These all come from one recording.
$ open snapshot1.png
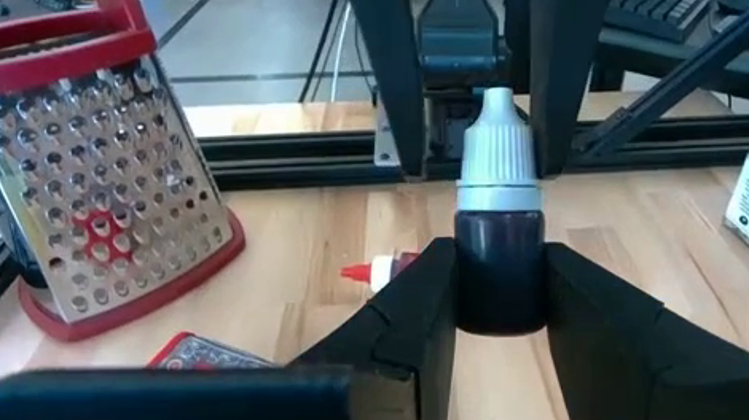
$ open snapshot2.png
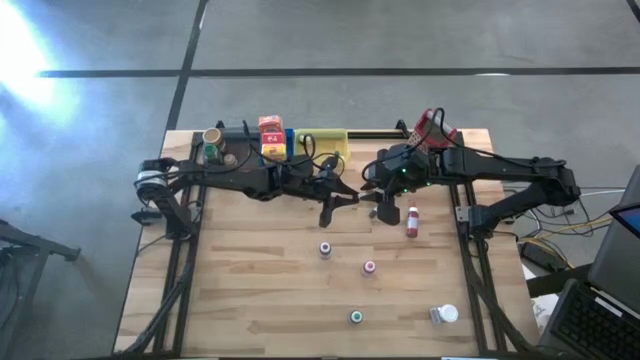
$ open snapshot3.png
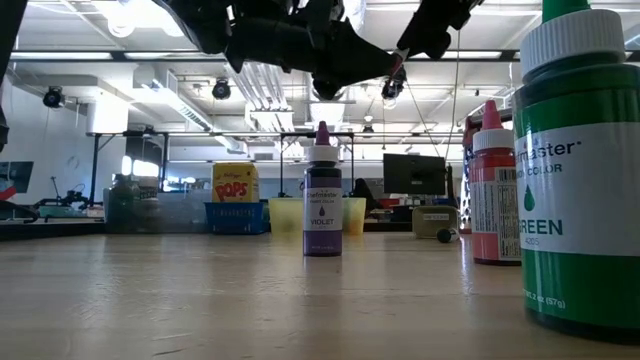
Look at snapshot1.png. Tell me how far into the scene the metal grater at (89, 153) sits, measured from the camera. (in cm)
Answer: 31.9 cm
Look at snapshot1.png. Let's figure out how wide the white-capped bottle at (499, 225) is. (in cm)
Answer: 1.6 cm
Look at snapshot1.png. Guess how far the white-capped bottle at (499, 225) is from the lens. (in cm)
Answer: 9.7 cm
